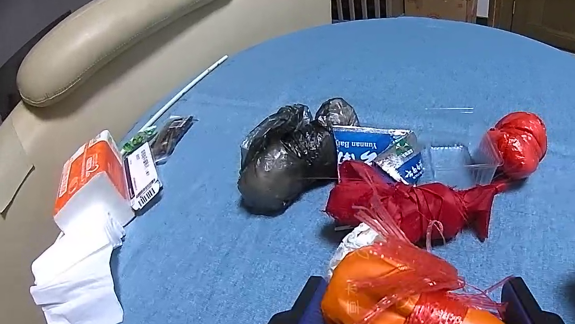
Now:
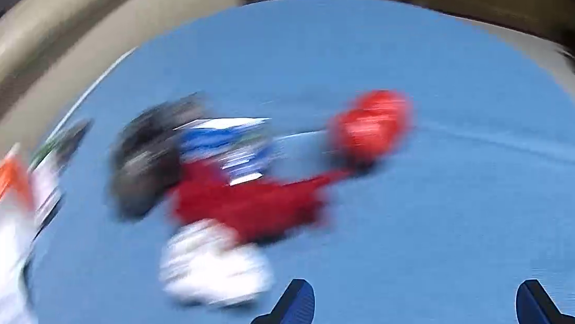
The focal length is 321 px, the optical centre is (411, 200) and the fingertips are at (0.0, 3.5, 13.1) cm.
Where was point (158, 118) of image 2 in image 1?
[299, 116]
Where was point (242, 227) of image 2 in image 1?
[410, 229]
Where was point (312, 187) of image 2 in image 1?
[481, 195]
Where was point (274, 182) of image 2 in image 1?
[446, 187]
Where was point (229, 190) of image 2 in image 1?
[400, 192]
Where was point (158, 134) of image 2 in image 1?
[300, 132]
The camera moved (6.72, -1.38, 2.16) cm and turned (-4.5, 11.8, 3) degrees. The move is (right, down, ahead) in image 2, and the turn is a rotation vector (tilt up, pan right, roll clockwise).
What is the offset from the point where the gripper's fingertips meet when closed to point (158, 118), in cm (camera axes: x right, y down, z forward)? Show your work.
Match in image 1: (299, 116)
Lens distortion: too large to triangulate
Estimated depth: about 20.7 cm
Right of the camera: about -22.1 cm
Down from the camera: about -7.1 cm
Offset = (right, down, depth) - fingertips = (-22.1, -7.1, 20.7) - (0.0, 3.5, 13.1) = (-22.1, -10.6, 7.6) cm
Between the fingers? no
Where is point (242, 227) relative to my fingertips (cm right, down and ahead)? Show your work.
Match in image 1: (410, 229)
Lens distortion: too large to triangulate
Estimated depth: about 17.9 cm
Right of the camera: about -10.5 cm
Down from the camera: about 1.7 cm
Offset = (right, down, depth) - fingertips = (-10.5, 1.7, 17.9) - (0.0, 3.5, 13.1) = (-10.5, -1.8, 4.8) cm
Between the fingers? no
